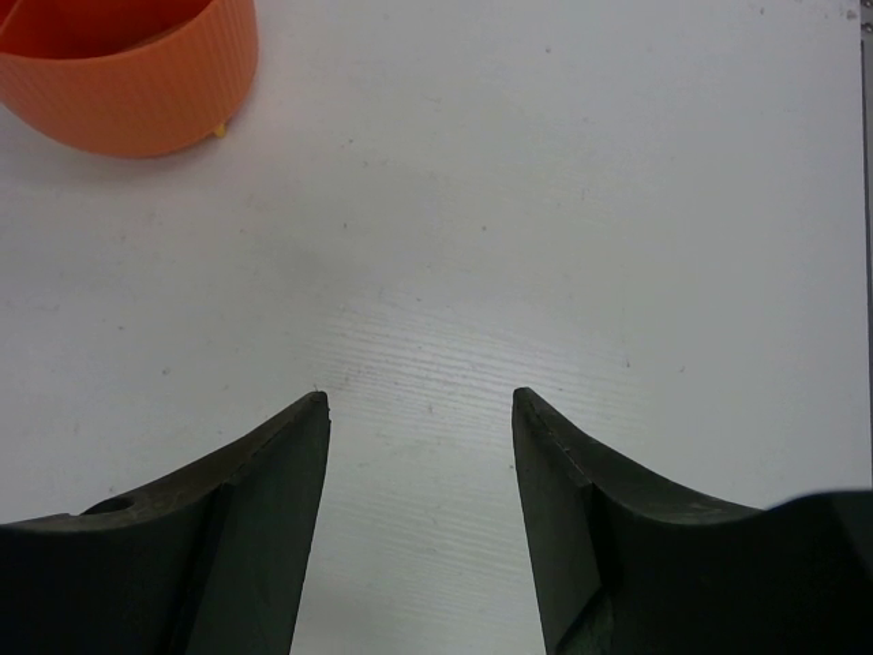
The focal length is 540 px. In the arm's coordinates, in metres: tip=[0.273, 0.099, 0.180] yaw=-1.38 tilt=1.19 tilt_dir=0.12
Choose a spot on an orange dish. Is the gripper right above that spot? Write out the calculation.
Orange dish: pixel (126, 78)
Where the gripper would land: (384, 453)
Gap right in the image ≈ -0.126 m
Gap up in the image ≈ 0.156 m
Image right, in the arm's axes = (cos(yaw), sin(yaw)) = (cos(-1.38), sin(-1.38)) = (0.190, -0.982)
Image up, in the arm's axes = (-sin(yaw), cos(yaw)) = (0.982, 0.190)
Move = gap right * image right + gap up * image up = -0.126 * (0.190, -0.982) + 0.156 * (0.982, 0.190) = (0.129, 0.153) m
Target = tip + move = (0.273, 0.099) + (0.129, 0.153) = (0.402, 0.252) m
Length of the move = sqrt(0.129^2 + 0.153^2) = 0.200 m
Lined up (within 0.02 m)? 0.200 >= 0.02, so no
